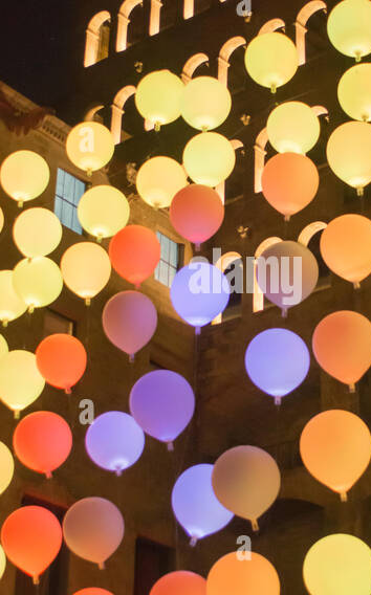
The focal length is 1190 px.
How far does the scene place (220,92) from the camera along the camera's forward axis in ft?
42.5

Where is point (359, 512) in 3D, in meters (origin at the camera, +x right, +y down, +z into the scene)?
(2.68, 3.31, 18.07)

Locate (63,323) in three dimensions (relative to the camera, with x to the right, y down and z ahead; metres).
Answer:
(-1.94, 0.41, 18.99)

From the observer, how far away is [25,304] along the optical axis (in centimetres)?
1374

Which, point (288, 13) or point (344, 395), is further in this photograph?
point (288, 13)

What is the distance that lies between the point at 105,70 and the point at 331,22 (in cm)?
1675

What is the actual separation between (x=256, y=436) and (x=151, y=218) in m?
4.33

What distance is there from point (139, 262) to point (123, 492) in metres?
6.83

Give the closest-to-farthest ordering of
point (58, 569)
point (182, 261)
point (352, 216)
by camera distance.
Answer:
point (352, 216), point (58, 569), point (182, 261)

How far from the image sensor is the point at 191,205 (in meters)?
12.5

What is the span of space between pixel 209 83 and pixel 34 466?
15.1 feet

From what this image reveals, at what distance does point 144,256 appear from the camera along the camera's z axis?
42.3 ft

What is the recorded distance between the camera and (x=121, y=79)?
27879 mm

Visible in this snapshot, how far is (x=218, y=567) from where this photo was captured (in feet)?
35.1

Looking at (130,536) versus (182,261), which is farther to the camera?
(182,261)

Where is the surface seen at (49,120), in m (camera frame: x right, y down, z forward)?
(-2.22, -2.89, 19.68)

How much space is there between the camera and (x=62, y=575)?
1746 centimetres

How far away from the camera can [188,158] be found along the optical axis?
41.9ft

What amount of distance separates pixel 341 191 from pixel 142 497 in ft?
22.0

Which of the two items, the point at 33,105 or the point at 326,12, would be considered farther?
the point at 326,12

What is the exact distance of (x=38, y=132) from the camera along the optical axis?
19.6m

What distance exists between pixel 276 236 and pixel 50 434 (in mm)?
10393

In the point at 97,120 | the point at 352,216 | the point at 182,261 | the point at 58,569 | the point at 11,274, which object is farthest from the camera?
the point at 97,120
